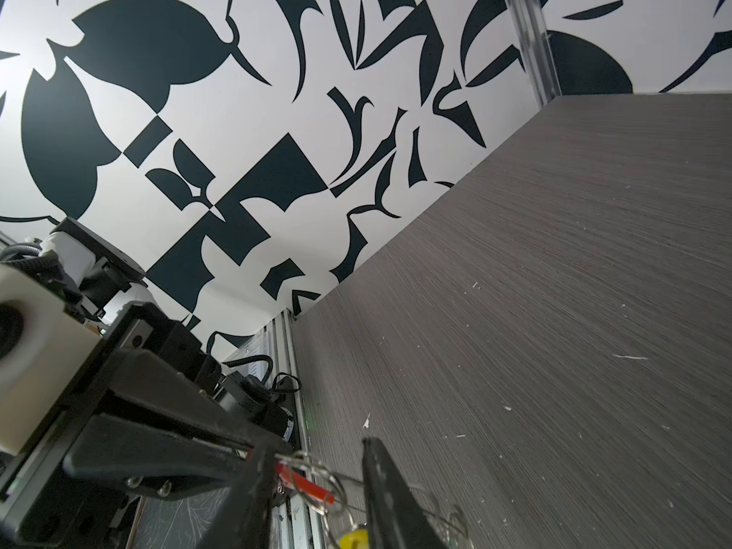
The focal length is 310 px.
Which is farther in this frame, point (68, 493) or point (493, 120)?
point (493, 120)

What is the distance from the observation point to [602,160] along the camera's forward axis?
0.51m

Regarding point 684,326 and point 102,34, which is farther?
point 102,34

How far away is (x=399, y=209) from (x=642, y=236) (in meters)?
0.43

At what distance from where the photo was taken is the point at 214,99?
0.53 meters

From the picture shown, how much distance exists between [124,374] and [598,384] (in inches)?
15.36

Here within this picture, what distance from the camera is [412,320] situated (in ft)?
1.66

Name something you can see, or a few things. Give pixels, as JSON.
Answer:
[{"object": "small split ring", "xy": [316, 470]}]

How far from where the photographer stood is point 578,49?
24.70 inches

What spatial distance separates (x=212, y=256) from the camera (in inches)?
25.48

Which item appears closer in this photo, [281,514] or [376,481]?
[376,481]

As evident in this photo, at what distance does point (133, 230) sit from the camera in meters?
0.57

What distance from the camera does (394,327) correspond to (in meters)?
0.52

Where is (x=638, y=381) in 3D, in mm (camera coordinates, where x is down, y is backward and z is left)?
(90, -317, -241)

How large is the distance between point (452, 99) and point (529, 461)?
0.63 m

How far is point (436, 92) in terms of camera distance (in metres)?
0.66

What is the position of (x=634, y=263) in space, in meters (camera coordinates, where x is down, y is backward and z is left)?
(-0.011, -0.388, -0.290)

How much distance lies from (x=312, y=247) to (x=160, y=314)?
1.853 ft
